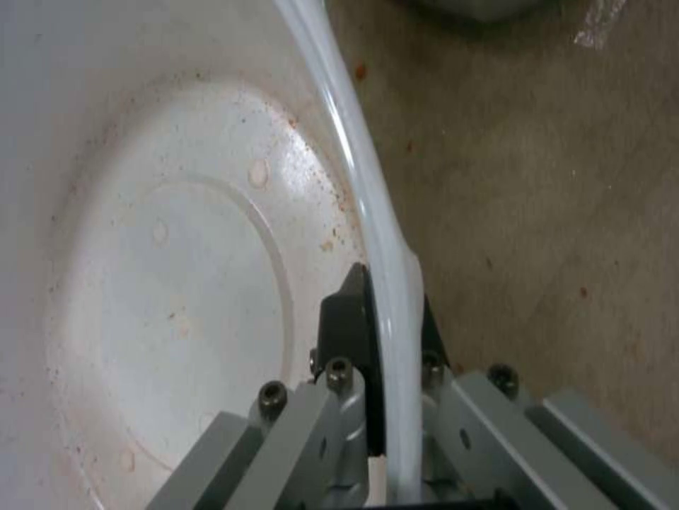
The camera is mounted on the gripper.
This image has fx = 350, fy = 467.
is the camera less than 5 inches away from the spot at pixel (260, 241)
No.
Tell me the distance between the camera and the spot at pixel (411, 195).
26.9 inches.
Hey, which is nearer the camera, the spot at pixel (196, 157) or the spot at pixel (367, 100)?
The spot at pixel (196, 157).
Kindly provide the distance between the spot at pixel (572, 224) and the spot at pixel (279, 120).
23.9 inches.
